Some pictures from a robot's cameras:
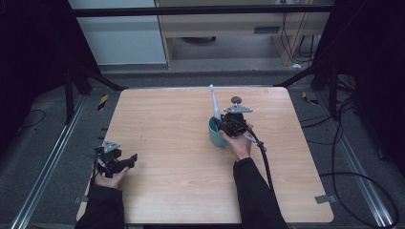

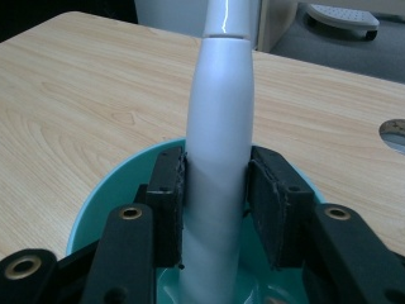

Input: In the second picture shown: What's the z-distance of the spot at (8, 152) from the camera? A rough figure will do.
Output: 257 mm
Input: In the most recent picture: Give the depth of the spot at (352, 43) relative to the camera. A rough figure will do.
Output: 1486 mm
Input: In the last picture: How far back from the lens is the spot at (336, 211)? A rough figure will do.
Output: 72 mm
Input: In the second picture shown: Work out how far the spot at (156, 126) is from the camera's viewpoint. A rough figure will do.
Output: 273 mm
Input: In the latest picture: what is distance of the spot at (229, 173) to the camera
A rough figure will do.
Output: 92 mm
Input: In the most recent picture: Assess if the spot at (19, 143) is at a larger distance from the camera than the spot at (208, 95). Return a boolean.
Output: true
